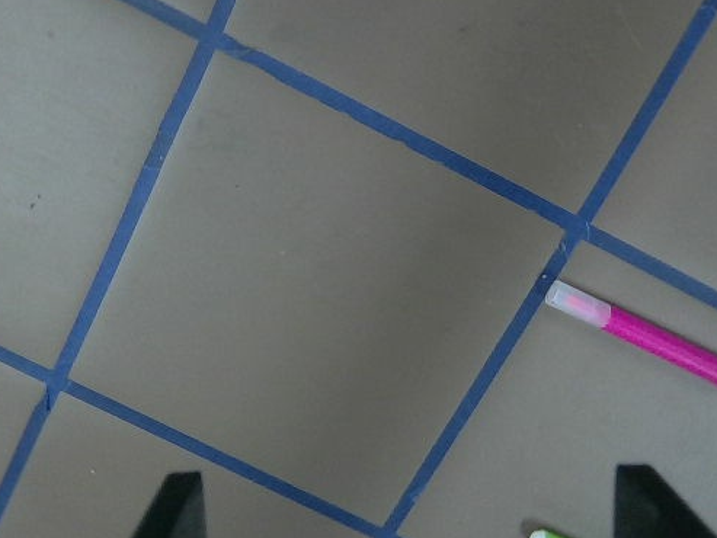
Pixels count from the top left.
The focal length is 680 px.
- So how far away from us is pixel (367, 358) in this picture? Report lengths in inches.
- Maybe 16.8 in.
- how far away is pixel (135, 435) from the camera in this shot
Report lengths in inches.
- Around 17.5 in.
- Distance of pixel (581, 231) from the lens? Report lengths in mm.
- 399 mm or so.
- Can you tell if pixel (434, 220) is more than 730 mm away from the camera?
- No.
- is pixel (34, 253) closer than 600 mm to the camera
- Yes.
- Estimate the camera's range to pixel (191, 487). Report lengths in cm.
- It's about 13.9 cm away.
